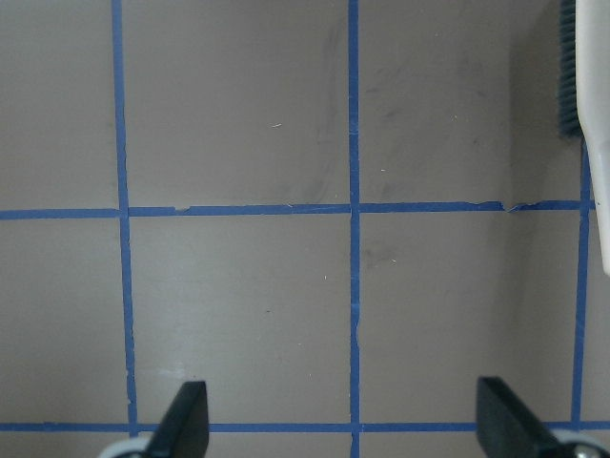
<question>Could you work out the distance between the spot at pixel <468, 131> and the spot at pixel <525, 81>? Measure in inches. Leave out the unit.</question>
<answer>2.9</answer>
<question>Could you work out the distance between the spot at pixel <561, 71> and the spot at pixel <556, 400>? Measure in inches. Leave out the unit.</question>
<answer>13.5</answer>
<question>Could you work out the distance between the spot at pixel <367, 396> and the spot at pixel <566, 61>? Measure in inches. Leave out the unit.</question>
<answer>15.7</answer>
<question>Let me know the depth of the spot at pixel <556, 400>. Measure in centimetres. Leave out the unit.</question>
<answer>47.3</answer>
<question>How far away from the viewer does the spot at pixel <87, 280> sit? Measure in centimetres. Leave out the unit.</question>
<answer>47.5</answer>
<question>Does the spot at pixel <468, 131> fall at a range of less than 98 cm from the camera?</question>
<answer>yes</answer>
